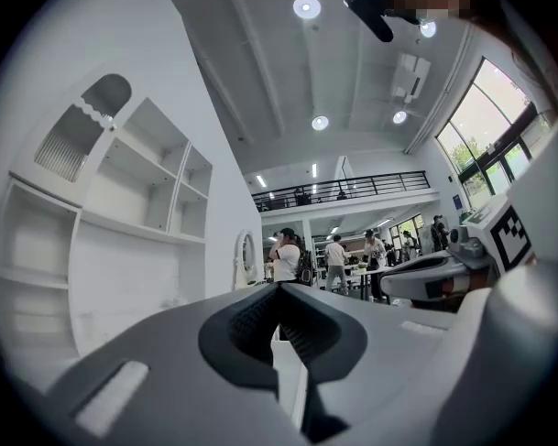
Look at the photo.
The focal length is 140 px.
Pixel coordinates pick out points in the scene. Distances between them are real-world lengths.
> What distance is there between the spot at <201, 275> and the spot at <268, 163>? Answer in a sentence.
As the crow flies, the spot at <201, 275> to the spot at <268, 163> is 494 centimeters.
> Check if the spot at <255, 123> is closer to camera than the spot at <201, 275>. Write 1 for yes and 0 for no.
0
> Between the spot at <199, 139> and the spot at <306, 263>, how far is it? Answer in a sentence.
The spot at <306, 263> and the spot at <199, 139> sit about 173 centimeters from each other.
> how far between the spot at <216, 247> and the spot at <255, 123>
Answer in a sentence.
The estimated distance from the spot at <255, 123> to the spot at <216, 247> is 467 centimeters.
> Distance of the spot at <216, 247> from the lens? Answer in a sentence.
The range from the camera to the spot at <216, 247> is 125 centimeters.
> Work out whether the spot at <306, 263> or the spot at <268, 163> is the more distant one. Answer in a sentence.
Of the spot at <306, 263> and the spot at <268, 163>, the one with the larger depth is the spot at <268, 163>.
